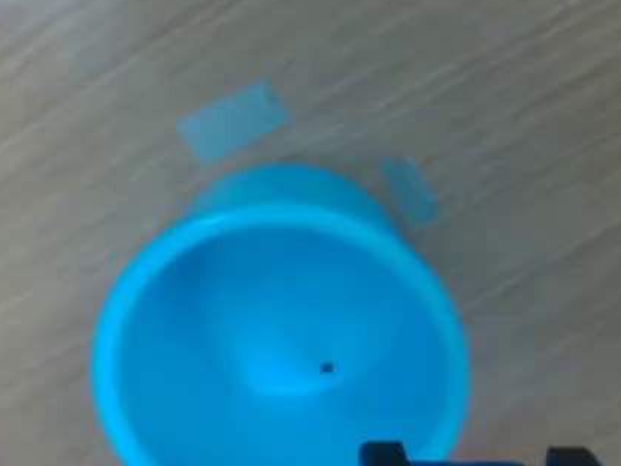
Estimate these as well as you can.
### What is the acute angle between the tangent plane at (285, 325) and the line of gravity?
88°.

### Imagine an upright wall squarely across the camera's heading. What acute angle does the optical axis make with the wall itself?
19°.

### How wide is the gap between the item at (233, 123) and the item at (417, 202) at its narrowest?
3.4 centimeters.

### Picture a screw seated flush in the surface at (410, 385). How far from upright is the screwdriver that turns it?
87°.

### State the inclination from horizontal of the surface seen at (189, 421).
83°.

